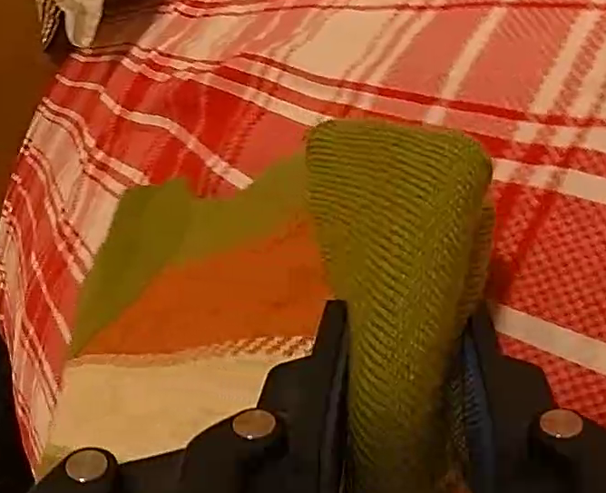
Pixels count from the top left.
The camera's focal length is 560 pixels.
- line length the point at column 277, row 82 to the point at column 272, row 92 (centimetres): 0.6
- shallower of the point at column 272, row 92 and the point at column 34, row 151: point at column 272, row 92
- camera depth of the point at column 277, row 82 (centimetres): 27.1
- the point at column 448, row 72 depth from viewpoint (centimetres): 18.9
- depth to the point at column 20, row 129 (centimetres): 80.5
